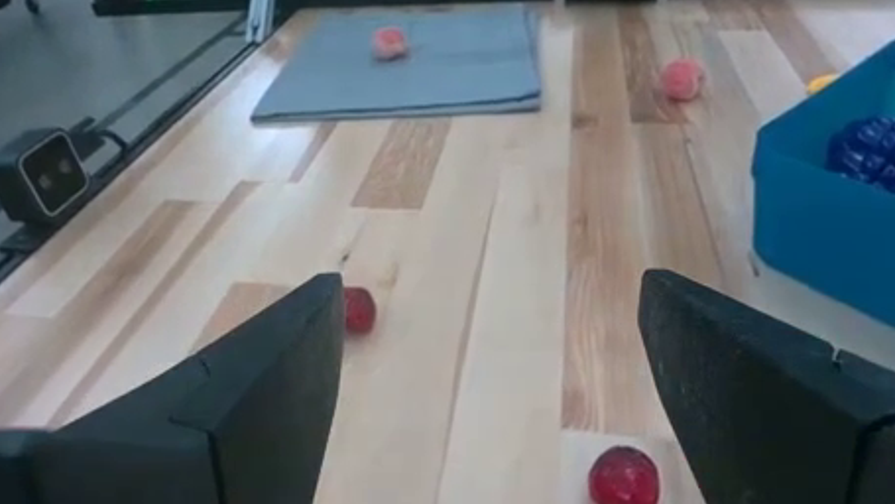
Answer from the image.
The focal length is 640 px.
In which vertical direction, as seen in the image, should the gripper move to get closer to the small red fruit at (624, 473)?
Down.
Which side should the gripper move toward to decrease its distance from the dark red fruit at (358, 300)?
Left.
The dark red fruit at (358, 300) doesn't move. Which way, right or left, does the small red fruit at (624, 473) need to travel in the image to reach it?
Left.
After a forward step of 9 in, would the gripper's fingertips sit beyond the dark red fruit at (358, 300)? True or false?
True.
